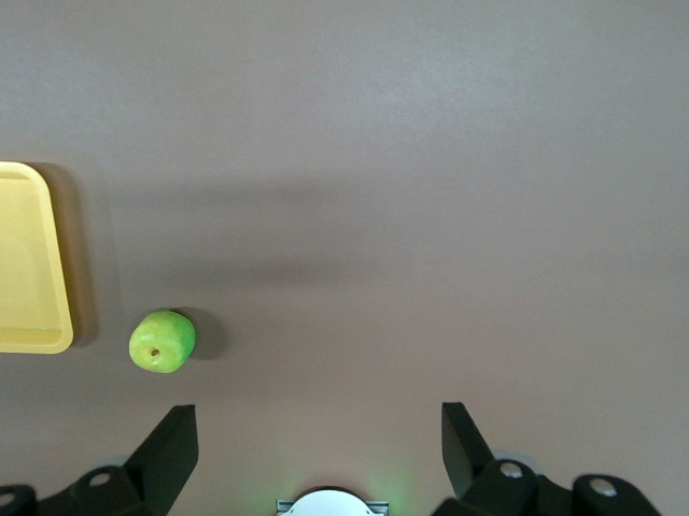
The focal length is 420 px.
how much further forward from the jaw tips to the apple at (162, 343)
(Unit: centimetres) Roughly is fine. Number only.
36
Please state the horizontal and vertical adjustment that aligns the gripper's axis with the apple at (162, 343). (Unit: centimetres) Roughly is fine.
22 to the left, 9 down
